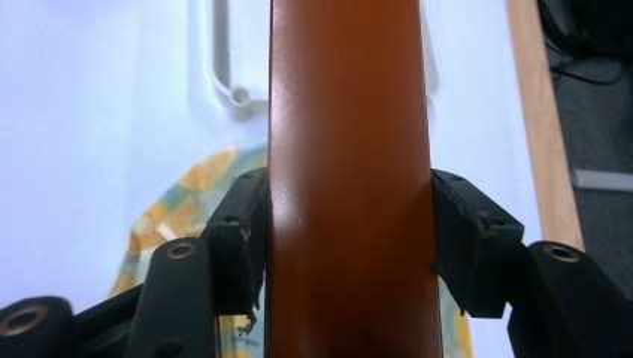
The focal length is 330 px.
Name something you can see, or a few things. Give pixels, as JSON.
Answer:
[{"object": "tray", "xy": [230, 90]}]

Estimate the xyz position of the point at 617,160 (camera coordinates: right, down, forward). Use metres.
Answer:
(1.245, -0.080, 1.326)

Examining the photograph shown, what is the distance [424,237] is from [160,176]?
8.95 inches

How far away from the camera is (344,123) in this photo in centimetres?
8.7

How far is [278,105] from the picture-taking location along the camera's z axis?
0.088m

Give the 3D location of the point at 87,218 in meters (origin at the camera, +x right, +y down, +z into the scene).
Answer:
(-0.167, 0.028, 0.235)

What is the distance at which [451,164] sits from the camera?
334 mm

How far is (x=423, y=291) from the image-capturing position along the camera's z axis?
0.080 m

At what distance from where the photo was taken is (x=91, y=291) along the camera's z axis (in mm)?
228

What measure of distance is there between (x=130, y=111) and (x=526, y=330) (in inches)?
11.15

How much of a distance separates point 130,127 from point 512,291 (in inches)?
10.72

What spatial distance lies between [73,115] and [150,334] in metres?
0.265

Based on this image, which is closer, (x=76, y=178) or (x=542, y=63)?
(x=76, y=178)

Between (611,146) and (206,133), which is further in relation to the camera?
(611,146)

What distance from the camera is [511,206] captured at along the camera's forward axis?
345 millimetres

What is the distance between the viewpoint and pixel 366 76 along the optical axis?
0.294 feet

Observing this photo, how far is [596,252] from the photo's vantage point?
1.211 metres

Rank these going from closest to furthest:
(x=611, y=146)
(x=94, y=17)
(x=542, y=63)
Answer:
(x=94, y=17) < (x=542, y=63) < (x=611, y=146)
